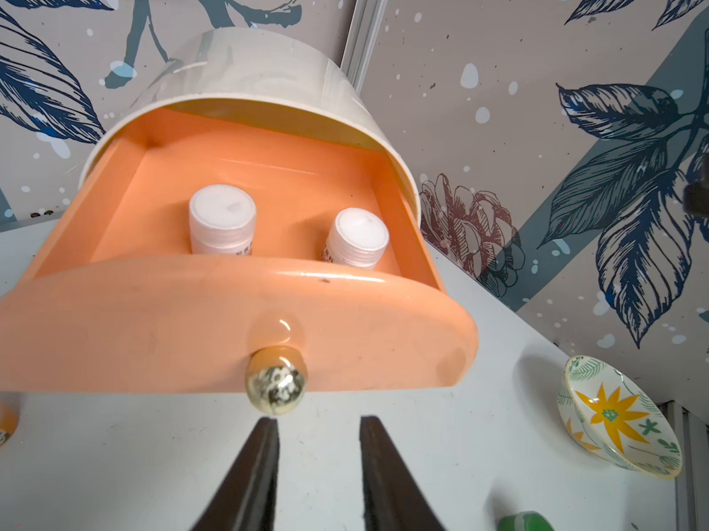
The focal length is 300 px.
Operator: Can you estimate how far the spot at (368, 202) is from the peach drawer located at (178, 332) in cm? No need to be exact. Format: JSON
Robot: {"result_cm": 17}
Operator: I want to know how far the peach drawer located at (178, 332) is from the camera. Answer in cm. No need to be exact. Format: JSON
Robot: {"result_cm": 9}
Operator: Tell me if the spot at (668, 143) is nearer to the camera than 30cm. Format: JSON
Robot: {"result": false}
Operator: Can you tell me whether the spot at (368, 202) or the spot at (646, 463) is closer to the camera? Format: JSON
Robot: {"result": "spot at (368, 202)"}
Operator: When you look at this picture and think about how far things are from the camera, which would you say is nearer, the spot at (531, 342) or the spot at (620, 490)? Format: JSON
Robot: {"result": "spot at (620, 490)"}
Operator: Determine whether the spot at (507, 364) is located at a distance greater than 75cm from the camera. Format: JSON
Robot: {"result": false}
